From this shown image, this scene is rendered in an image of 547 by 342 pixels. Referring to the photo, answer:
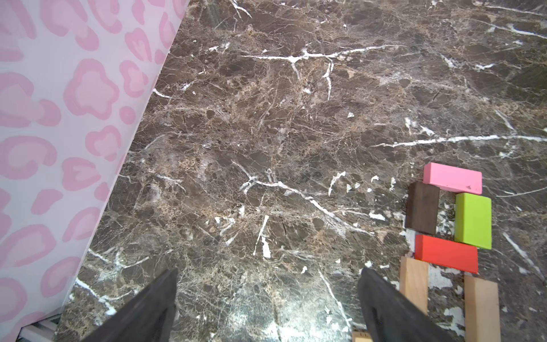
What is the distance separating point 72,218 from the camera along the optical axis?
0.32 metres

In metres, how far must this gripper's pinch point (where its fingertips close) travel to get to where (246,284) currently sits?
0.20

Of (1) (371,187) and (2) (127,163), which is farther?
(2) (127,163)

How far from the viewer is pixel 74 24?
0.28 meters

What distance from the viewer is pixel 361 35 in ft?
1.14

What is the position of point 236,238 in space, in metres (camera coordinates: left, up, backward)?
(0.046, -0.095, -0.283)

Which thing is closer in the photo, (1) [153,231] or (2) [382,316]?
(2) [382,316]

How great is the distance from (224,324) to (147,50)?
1.616 feet

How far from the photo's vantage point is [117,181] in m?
0.33

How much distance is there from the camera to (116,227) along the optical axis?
31.1 cm

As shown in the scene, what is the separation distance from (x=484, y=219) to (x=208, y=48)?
50.5 cm

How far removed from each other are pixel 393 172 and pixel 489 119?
16.2 cm

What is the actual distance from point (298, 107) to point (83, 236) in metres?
0.44

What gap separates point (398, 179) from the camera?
10.89 inches

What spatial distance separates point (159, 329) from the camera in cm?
8.1

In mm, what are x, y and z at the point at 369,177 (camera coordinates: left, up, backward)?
(-151, -11, -282)

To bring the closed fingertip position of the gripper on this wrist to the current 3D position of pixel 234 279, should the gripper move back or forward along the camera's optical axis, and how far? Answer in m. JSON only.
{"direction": "forward", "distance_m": 0.174}

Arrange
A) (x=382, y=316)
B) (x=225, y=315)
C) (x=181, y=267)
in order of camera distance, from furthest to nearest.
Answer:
(x=181, y=267) → (x=225, y=315) → (x=382, y=316)

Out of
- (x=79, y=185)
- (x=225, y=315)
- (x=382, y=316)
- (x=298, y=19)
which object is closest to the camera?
(x=382, y=316)

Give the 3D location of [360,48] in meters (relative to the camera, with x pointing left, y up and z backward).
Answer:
(-0.166, 0.204, -0.341)

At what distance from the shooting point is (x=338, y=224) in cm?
27.1

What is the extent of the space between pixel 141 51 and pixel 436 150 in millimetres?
553

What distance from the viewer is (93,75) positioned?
31.6 cm

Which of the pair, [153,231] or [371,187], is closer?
[371,187]

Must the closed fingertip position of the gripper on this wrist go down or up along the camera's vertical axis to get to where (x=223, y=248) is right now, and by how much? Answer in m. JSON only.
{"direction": "down", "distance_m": 0.058}

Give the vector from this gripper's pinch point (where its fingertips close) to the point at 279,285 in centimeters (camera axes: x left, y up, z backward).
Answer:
(-1.7, -9.6, -16.5)

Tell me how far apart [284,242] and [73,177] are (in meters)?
0.36
